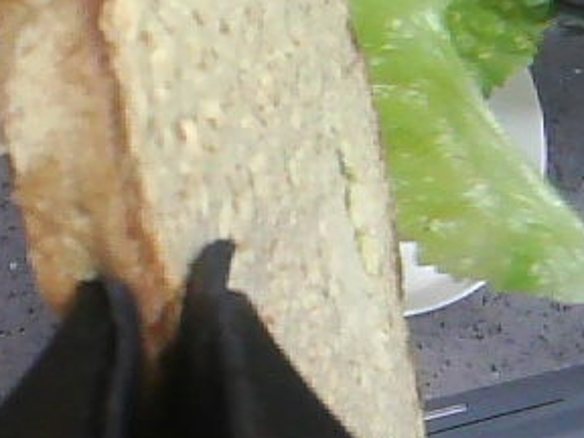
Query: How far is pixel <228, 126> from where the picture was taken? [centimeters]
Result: 13.4cm from the camera.
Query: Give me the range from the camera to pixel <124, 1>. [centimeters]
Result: It's 11.6cm away.
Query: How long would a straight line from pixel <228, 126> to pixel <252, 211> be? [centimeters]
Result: About 1.2cm.
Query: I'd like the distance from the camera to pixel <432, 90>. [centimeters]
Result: Around 27.0cm.
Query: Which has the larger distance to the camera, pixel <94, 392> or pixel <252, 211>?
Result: It's pixel <252, 211>.
